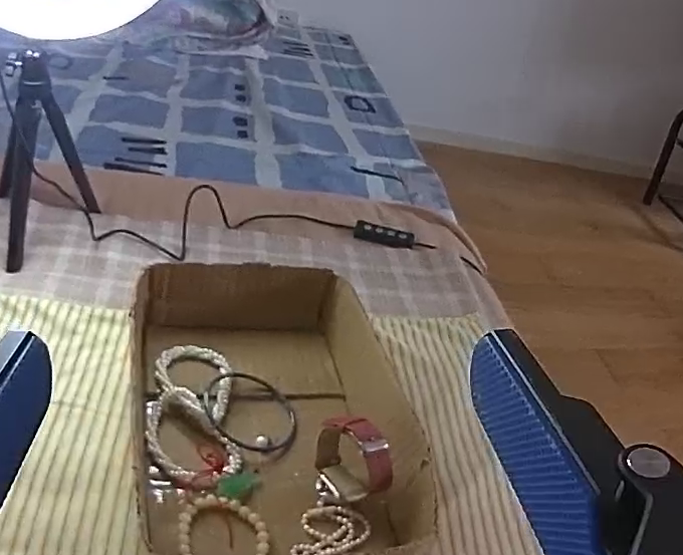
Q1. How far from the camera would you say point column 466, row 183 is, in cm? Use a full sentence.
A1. The distance between the lens and point column 466, row 183 is 174.2 cm.

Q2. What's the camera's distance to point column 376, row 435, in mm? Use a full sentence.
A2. Point column 376, row 435 has a depth from the camera of 378 mm.

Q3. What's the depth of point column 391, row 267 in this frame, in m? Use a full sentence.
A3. The distance between the lens and point column 391, row 267 is 0.660 m.

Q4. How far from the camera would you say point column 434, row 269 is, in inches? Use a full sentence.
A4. The depth of point column 434, row 269 is 26.4 in.

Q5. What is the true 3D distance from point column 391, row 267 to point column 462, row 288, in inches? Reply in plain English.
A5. Straight-line distance, point column 391, row 267 to point column 462, row 288: 3.1 in.

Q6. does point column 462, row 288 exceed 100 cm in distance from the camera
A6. No

